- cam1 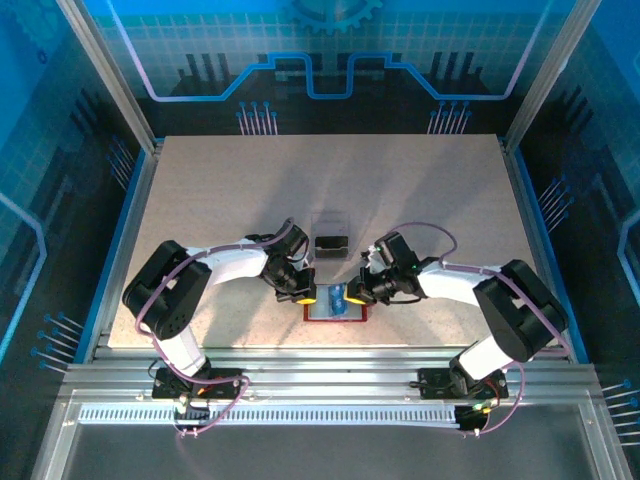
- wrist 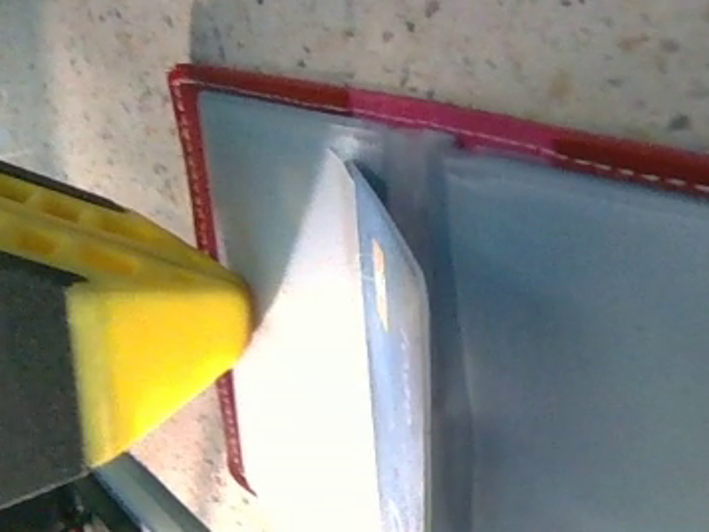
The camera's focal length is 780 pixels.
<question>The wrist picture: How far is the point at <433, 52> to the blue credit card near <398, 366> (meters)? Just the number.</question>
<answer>0.050</answer>
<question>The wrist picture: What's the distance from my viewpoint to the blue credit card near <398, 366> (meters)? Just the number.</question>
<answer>0.126</answer>
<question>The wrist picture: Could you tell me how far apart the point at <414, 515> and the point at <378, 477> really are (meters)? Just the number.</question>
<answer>0.018</answer>
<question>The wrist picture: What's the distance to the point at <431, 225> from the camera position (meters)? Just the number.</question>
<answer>0.112</answer>
